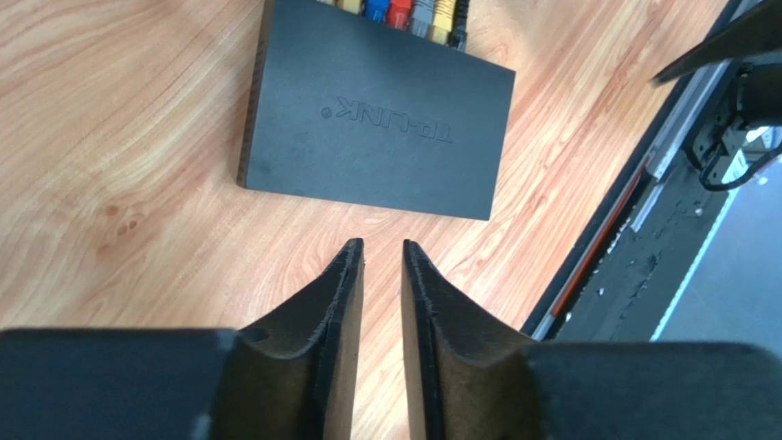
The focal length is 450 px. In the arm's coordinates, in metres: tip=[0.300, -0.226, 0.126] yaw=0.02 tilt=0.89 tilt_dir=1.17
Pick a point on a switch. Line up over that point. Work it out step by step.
Switch: pixel (377, 115)
Going straight down, the gripper lands at: (289, 213)
Offset right in the image ≈ 0.043 m
Offset up in the image ≈ 0.054 m
Image right, in the arm's axes = (cos(yaw), sin(yaw)) = (cos(0.02), sin(0.02)) = (1.000, 0.020)
Image up, in the arm's axes = (-sin(yaw), cos(yaw)) = (-0.020, 1.000)
Move = offset right × image right + offset up × image up = 0.043 × (1.000, 0.020) + 0.054 × (-0.020, 1.000) = (0.042, 0.055) m
Target = tip + move = (0.300, -0.226) + (0.042, 0.055) = (0.342, -0.171) m
Distance to move = √(0.042² + 0.055²) = 0.069 m
Lined up to begin with (within 0.02 m)? 0.069 ≥ 0.02, so no
